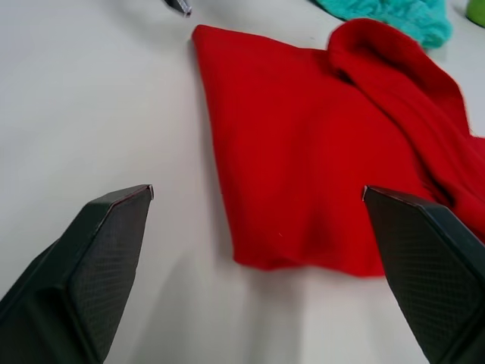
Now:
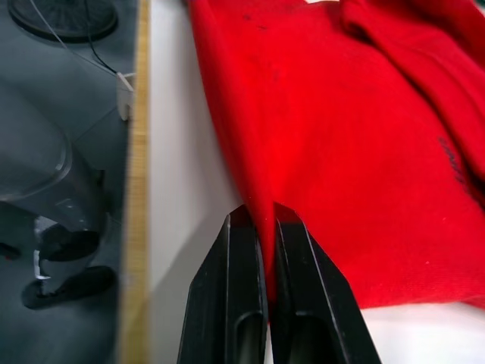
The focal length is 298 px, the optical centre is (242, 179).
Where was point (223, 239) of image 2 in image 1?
on the gripper
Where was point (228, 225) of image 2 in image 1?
on the gripper
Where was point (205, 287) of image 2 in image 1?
on the gripper
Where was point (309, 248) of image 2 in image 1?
on the gripper
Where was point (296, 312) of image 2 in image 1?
on the gripper
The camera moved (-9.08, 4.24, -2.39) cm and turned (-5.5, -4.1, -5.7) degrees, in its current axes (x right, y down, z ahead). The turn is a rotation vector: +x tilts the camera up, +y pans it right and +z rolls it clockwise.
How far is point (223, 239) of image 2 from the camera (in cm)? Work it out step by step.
In image 1: it moves with the camera, so can't triangulate
Estimated depth ~ 7.0 cm
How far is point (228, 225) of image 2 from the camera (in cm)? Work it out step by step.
In image 1: it moves with the camera, so can't triangulate
Estimated depth ~ 7.4 cm
